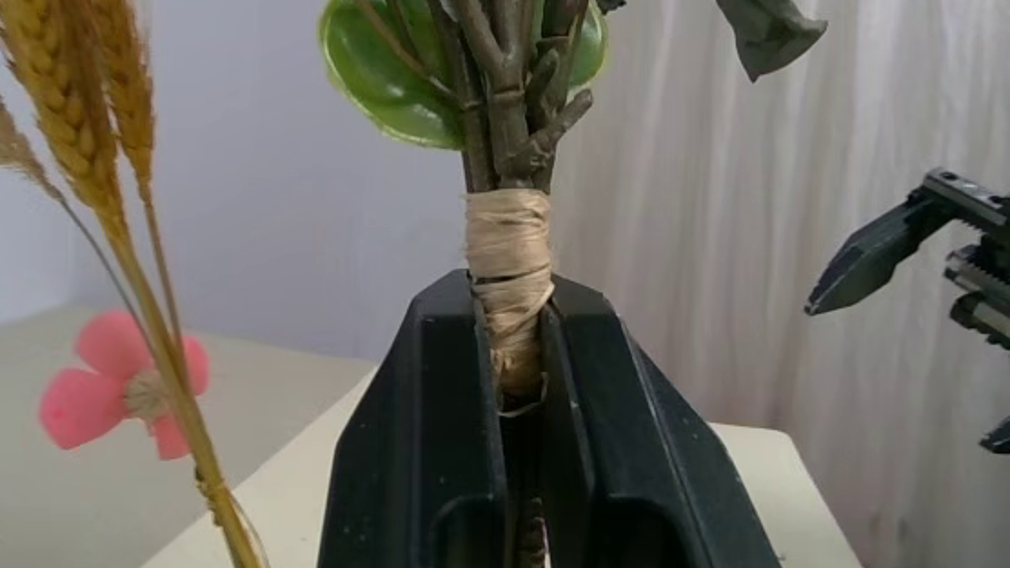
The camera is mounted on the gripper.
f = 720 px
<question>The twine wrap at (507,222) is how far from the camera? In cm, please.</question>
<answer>8.8cm from the camera.</answer>
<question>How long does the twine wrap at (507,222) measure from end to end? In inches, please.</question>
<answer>1.0in, roughly.</answer>
